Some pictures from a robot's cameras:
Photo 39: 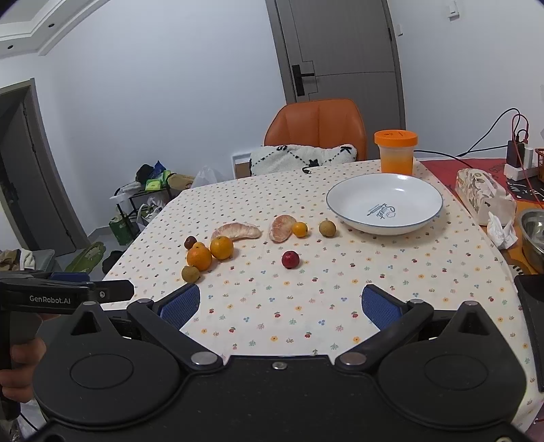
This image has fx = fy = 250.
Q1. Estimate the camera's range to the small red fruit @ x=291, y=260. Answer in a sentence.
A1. Looking through the camera, the small red fruit @ x=291, y=260 is about 34.3cm away.

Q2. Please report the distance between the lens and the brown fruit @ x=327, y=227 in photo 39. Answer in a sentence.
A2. The brown fruit @ x=327, y=227 in photo 39 lies at roughly 38.7cm from the camera.

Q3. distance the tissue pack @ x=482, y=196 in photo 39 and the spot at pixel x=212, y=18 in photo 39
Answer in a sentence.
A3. The segment joining the tissue pack @ x=482, y=196 in photo 39 and the spot at pixel x=212, y=18 in photo 39 has a length of 194.5cm.

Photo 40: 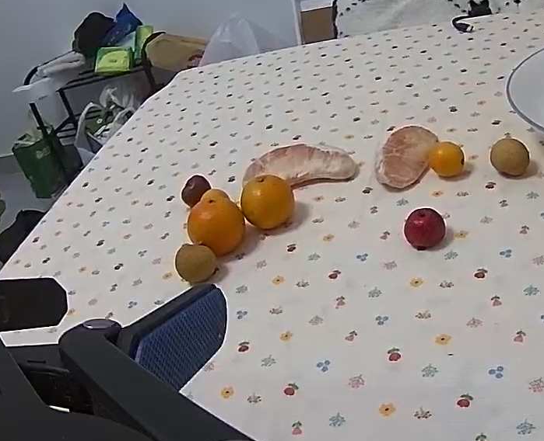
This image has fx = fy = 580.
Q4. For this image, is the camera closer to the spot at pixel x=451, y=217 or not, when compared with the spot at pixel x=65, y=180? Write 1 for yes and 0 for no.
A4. 1

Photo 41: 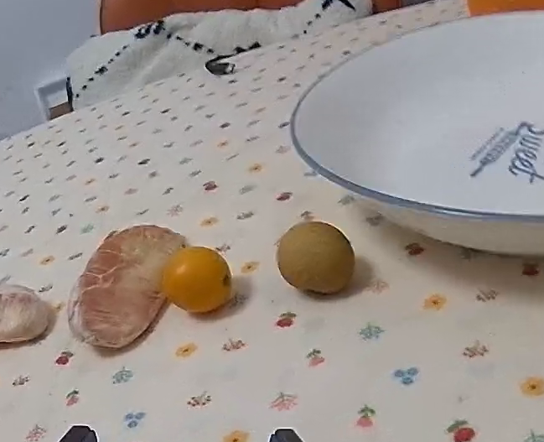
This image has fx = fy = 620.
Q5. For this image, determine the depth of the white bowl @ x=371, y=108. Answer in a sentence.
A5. The white bowl @ x=371, y=108 lies at roughly 29.3cm from the camera.

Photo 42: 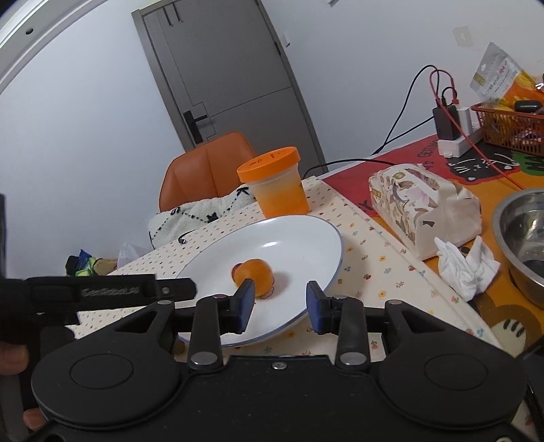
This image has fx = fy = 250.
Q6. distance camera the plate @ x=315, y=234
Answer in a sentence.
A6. The distance from the camera to the plate @ x=315, y=234 is 28.4cm.

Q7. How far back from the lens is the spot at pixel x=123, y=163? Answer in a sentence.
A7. The distance between the lens and the spot at pixel x=123, y=163 is 146.1cm.

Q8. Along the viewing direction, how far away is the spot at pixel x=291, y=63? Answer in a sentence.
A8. The image puts the spot at pixel x=291, y=63 at a depth of 144.7cm.

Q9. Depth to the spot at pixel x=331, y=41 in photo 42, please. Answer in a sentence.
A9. The image puts the spot at pixel x=331, y=41 in photo 42 at a depth of 92.1cm.

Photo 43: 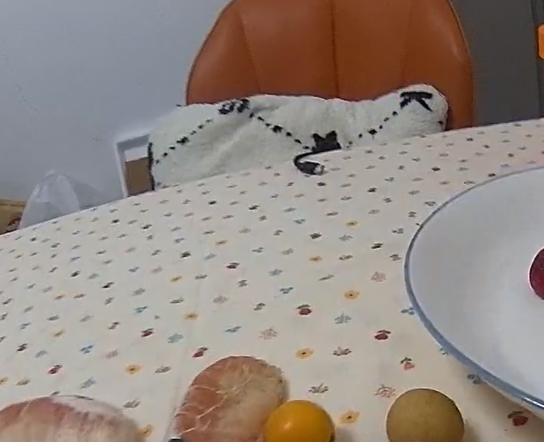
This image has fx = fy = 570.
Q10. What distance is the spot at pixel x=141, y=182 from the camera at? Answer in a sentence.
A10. In camera coordinates, the spot at pixel x=141, y=182 has a depth of 165.5cm.

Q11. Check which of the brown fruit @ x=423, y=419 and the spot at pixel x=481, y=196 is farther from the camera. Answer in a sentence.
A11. Looking at the brown fruit @ x=423, y=419 and the spot at pixel x=481, y=196, the one further back is the spot at pixel x=481, y=196.

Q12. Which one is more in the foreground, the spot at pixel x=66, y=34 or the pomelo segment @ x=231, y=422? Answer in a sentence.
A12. When the spot at pixel x=66, y=34 and the pomelo segment @ x=231, y=422 are compared by distance to the camera, the closer is the pomelo segment @ x=231, y=422.

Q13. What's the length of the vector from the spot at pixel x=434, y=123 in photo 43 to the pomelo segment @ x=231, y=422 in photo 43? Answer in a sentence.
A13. The distance of the spot at pixel x=434, y=123 in photo 43 from the pomelo segment @ x=231, y=422 in photo 43 is about 62.5cm.

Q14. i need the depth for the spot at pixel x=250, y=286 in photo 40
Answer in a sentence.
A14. The spot at pixel x=250, y=286 in photo 40 is at a depth of 36.5cm.

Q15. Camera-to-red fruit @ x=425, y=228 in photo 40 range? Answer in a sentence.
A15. Looking through the camera, the red fruit @ x=425, y=228 in photo 40 is about 33.3cm away.

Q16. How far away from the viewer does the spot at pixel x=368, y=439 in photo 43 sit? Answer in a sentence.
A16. Along the camera's viewing axis, the spot at pixel x=368, y=439 in photo 43 is 19.6cm out.

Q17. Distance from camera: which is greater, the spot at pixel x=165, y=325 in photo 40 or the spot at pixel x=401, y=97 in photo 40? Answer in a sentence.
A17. As for the spot at pixel x=165, y=325 in photo 40 and the spot at pixel x=401, y=97 in photo 40, the farther away is the spot at pixel x=401, y=97 in photo 40.

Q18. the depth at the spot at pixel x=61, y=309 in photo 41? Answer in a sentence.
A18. The range from the camera to the spot at pixel x=61, y=309 in photo 41 is 25.8cm.

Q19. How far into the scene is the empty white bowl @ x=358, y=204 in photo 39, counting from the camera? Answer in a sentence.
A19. The depth of the empty white bowl @ x=358, y=204 in photo 39 is 45.1cm.

